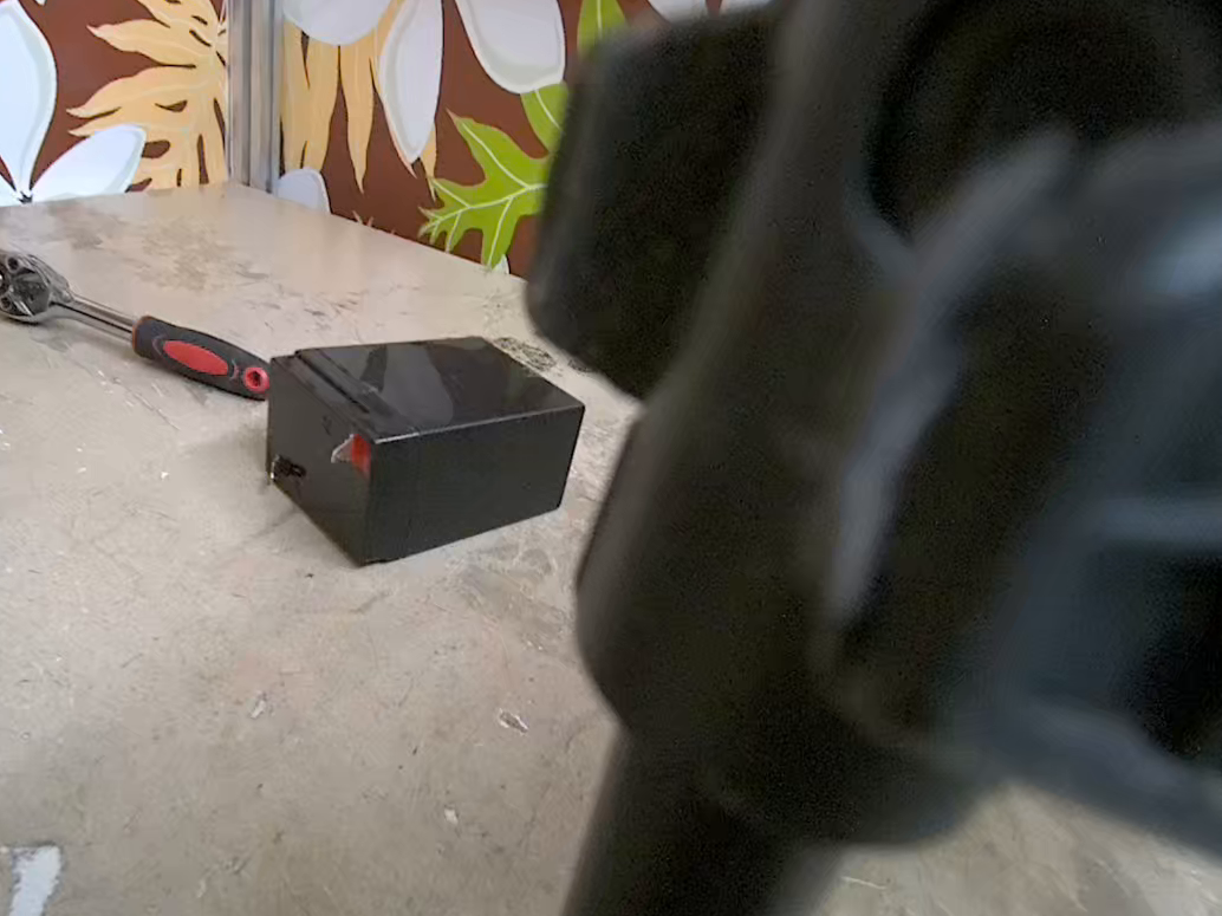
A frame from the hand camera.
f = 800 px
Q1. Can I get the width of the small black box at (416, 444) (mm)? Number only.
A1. 79

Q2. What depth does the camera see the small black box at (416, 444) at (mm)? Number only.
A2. 260

